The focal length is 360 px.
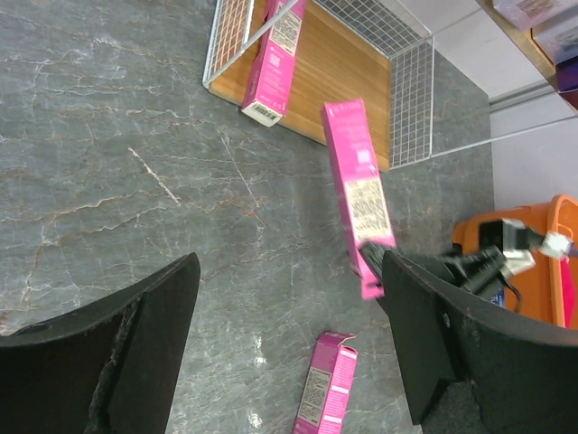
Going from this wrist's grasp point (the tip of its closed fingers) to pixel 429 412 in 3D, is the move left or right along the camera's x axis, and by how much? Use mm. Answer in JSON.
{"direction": "right", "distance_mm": 40}

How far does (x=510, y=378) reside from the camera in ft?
0.202

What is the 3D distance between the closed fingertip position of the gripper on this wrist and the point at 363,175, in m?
0.194

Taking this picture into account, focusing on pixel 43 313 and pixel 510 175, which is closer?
pixel 43 313

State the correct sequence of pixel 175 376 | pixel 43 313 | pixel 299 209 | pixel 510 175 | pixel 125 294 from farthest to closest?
pixel 510 175 > pixel 299 209 > pixel 43 313 > pixel 175 376 > pixel 125 294

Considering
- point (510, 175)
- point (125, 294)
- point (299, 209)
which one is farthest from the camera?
point (510, 175)

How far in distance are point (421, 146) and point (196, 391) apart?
40.9 centimetres

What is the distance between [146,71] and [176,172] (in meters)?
0.097

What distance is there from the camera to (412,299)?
0.112 meters

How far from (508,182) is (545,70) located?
0.603 m

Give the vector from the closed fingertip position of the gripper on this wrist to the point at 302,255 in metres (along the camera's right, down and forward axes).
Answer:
(0.012, 0.025, 0.273)

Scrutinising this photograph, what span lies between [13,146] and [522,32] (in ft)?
1.242

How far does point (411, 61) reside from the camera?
0.551 metres

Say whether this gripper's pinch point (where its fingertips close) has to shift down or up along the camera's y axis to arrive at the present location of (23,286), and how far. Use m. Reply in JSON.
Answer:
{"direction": "down", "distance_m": 0.031}

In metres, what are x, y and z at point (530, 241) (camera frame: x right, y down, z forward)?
(0.228, 0.023, 0.337)

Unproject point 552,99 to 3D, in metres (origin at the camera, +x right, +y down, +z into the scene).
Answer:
(0.567, -0.260, 0.769)

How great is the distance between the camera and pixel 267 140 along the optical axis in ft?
1.343

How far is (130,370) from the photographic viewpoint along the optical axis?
0.087 m

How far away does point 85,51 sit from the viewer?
0.298 meters

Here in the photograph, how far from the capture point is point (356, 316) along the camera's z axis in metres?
0.467

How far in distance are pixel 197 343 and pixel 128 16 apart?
0.310 metres

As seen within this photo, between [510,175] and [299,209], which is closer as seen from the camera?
[299,209]

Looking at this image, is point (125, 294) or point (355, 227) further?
point (355, 227)

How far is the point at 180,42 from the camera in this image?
0.354m

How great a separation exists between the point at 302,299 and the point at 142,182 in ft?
0.710

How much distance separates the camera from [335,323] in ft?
1.453

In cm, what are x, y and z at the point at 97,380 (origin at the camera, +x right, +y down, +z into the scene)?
(-4.1, 3.3, 7.2)
